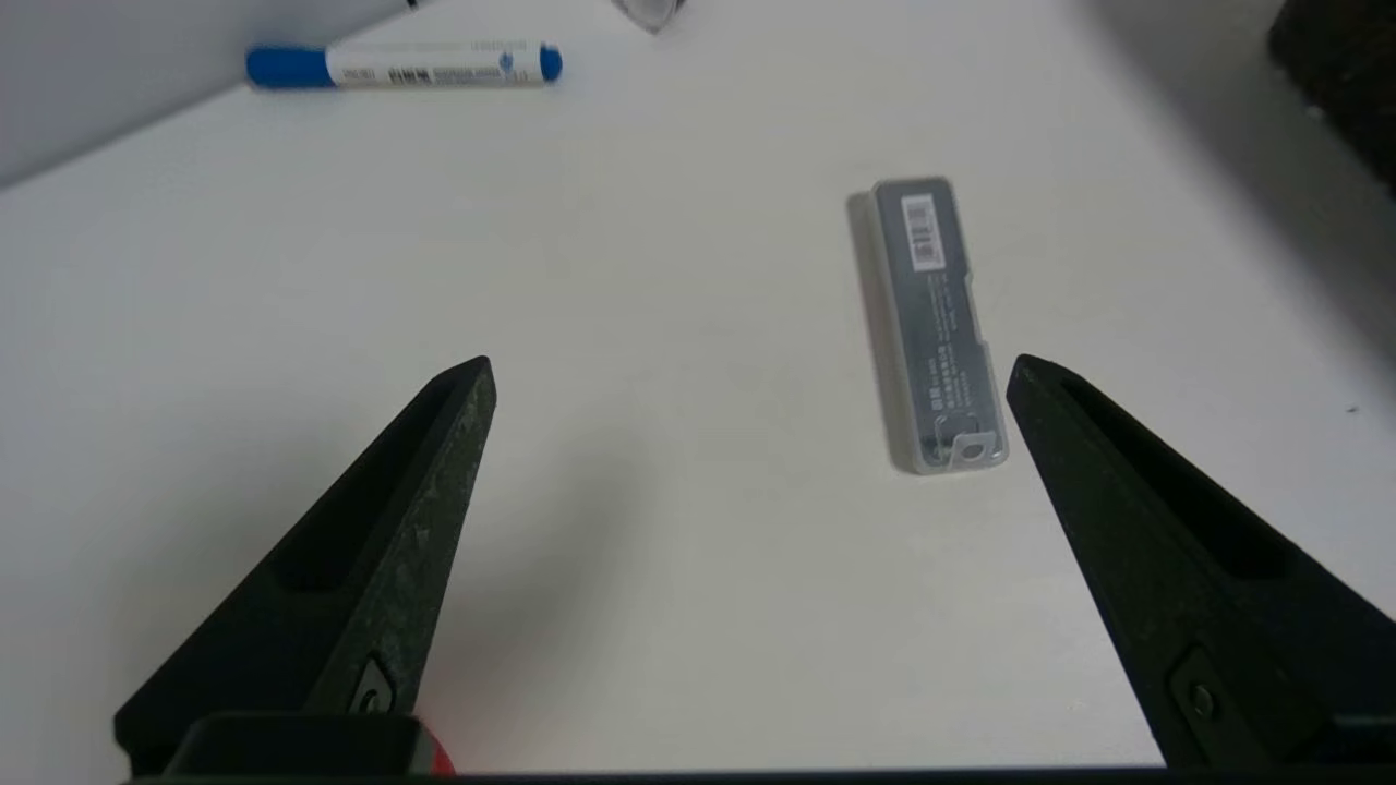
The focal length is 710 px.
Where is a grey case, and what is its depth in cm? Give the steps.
Position in the image: (928, 327)
Opposite edges: (906, 180), (964, 469)
Size in pixels = sqrt((964 - 906)^2 + (469 - 180)^2) = 295 px
Real size: about 12.4 cm
Depth = focal length * real size / size in pixels = 710 * 12.4 / 295 = 29.8 cm
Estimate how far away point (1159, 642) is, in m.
0.084
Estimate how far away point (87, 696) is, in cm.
28.3
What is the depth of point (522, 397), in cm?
30.4
